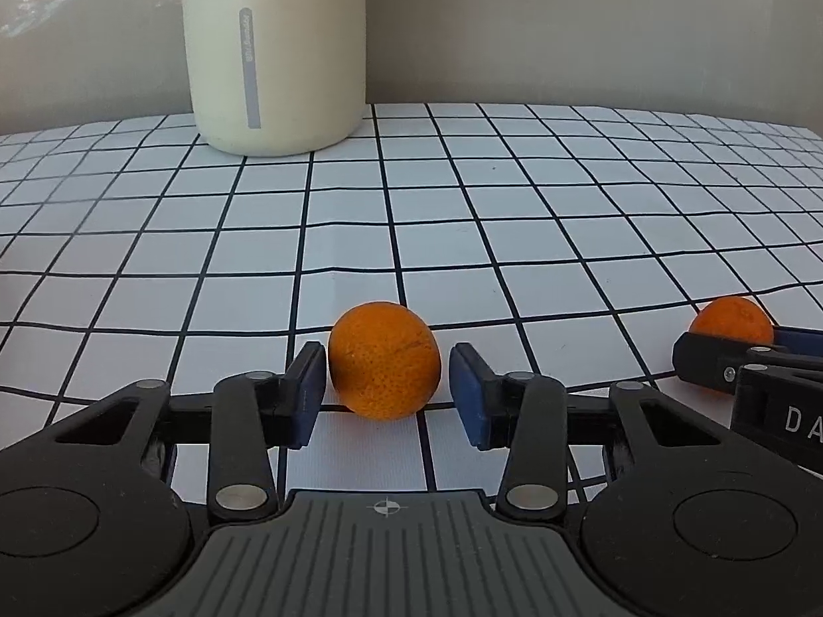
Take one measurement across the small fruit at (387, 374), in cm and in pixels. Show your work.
Actual size ≈ 3.7 cm
Edge pixels: (371, 302), (397, 418)
Size in pixels = √((397 − 371)² + (418 − 302)²) = 119 px
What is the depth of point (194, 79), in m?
0.32
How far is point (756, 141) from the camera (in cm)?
40.3
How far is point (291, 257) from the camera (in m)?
0.24
